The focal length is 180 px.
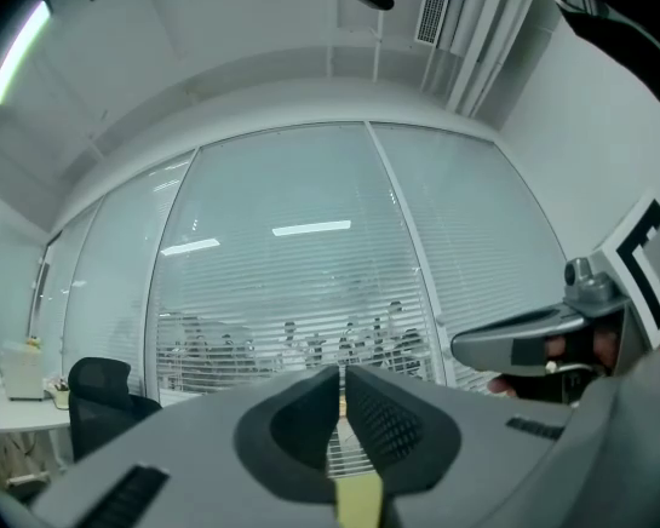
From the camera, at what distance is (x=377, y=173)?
0.793 m

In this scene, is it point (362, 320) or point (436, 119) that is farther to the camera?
point (436, 119)

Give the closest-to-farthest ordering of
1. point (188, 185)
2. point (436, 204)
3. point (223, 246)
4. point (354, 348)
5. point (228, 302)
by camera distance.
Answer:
1. point (354, 348)
2. point (228, 302)
3. point (223, 246)
4. point (436, 204)
5. point (188, 185)

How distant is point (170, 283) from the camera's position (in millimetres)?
597

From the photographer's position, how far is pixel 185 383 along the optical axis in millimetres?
463

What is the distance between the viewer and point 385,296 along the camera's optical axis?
1.865ft

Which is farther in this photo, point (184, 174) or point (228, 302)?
point (184, 174)

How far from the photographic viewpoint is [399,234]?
658mm

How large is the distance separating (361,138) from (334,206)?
54.1 centimetres

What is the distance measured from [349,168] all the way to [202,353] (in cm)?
95.0

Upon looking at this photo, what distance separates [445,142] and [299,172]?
3.131 feet

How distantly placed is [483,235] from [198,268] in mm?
1193

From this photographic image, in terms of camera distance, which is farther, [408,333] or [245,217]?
[245,217]

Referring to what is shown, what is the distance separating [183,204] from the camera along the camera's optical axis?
29.98 inches

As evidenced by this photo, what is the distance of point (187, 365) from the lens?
19.16 inches

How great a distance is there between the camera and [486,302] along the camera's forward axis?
541 mm

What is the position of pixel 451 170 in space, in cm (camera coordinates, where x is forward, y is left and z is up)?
(82.2, -64.5, 52.1)

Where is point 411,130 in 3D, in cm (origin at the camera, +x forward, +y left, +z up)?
(97.8, -50.7, 87.3)

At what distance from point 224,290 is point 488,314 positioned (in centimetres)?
95.8

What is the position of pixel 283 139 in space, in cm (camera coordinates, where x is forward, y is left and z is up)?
(92.6, 26.4, 70.6)

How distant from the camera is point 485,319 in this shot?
20.29 inches

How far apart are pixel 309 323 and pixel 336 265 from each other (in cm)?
21.1

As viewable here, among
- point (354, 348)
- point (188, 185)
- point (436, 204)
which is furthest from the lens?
point (188, 185)
